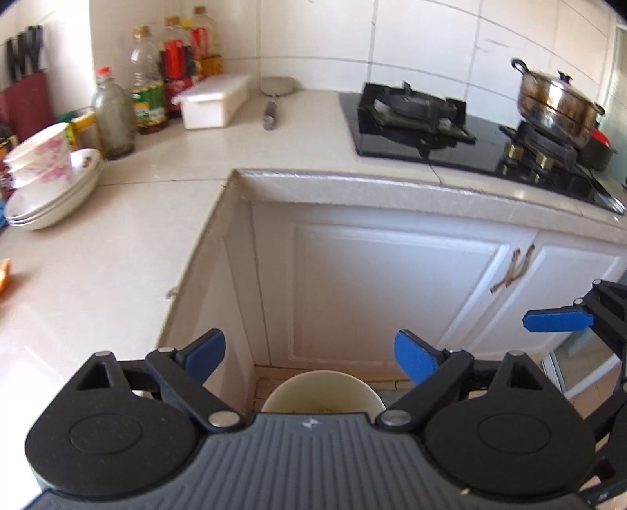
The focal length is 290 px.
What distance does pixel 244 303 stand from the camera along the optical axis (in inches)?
26.96

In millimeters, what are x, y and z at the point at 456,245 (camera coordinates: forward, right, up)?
(515, 282, 36)

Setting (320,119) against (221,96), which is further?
(320,119)

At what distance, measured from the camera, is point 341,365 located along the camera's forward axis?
2.952ft

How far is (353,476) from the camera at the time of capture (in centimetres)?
4.1

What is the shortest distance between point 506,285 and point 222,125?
726 mm

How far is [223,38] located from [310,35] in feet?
0.83

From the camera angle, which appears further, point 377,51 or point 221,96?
point 377,51

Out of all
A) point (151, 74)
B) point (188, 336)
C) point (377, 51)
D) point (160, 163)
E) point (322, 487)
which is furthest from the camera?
point (377, 51)

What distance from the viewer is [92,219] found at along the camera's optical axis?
0.962 ft

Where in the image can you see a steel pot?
[557, 102]

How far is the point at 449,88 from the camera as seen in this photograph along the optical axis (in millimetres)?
713

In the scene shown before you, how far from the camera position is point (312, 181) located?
39.0 cm

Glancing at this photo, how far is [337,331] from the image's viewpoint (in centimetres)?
75.0

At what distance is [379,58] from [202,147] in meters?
0.60

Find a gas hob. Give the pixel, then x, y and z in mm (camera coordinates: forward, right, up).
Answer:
(423, 118), at (523, 236, 305)

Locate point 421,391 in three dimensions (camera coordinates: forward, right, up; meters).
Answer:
(0.070, 0.030, -0.034)

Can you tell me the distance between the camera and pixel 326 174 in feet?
1.26

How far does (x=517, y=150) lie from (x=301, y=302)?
58.1 centimetres
